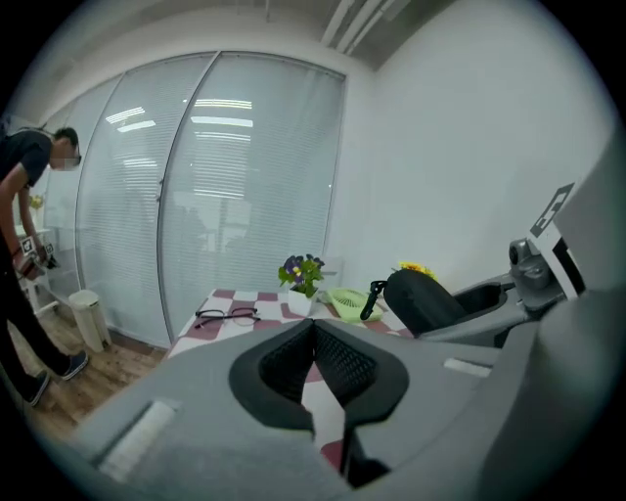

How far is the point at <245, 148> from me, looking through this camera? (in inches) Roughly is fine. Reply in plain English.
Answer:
The depth of the point at <245, 148> is 28 inches.
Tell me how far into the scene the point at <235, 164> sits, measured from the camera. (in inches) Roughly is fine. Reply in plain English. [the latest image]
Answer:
The point at <235, 164> has a depth from the camera of 28 inches.
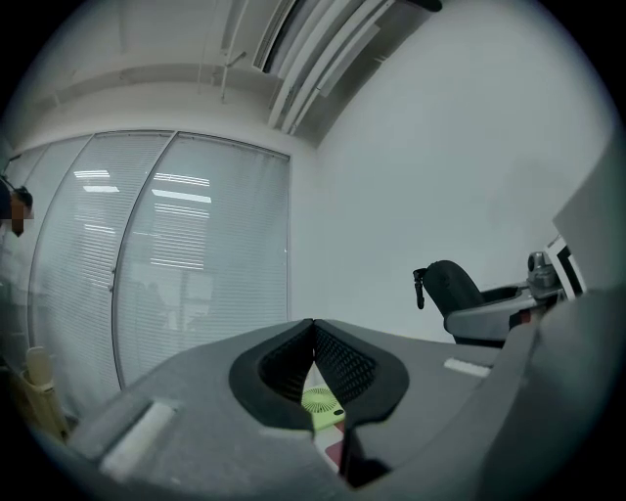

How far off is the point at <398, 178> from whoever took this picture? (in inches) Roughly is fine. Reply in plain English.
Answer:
The distance from the camera to the point at <398, 178> is 23 inches.
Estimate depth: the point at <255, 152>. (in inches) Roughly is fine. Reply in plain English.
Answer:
The point at <255, 152> is at a depth of 43 inches.
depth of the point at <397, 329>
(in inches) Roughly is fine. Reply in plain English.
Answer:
The camera is separated from the point at <397, 329> by 21 inches.
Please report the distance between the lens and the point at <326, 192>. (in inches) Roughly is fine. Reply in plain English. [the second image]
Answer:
From the lens, the point at <326, 192> is about 45 inches away.
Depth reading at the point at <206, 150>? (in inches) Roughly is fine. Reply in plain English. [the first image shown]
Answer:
The z-distance from the camera to the point at <206, 150> is 26 inches.
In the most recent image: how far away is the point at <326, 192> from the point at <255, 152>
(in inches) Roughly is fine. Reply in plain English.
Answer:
A straight line from the point at <255, 152> to the point at <326, 192> would be 28 inches long.
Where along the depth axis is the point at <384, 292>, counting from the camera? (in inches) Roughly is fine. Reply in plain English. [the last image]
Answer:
The camera depth at the point at <384, 292> is 24 inches.
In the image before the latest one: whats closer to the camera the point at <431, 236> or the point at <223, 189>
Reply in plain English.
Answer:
Of the point at <431, 236> and the point at <223, 189>, the camera is closer to the point at <431, 236>.
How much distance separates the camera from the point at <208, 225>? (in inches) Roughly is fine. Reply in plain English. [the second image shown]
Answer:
The camera depth at the point at <208, 225> is 30 inches.
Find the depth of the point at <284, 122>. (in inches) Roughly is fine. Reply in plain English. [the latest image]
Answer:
The range from the camera to the point at <284, 122> is 48 inches.
